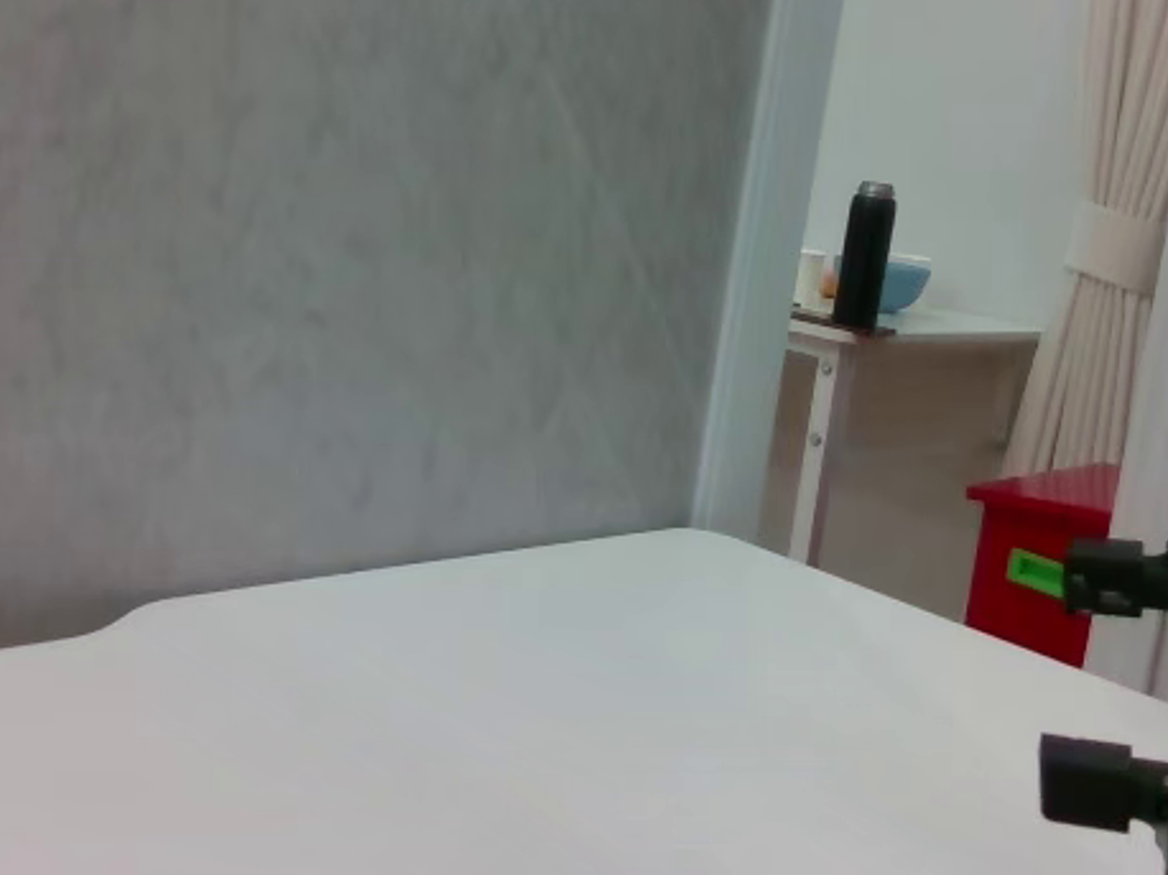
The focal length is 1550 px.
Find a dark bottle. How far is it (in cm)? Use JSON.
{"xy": [865, 248], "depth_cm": 211.0}
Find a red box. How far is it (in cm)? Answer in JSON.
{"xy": [1036, 516], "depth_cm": 184.3}
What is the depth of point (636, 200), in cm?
87.8
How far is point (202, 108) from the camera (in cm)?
67.1
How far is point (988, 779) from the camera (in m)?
0.616
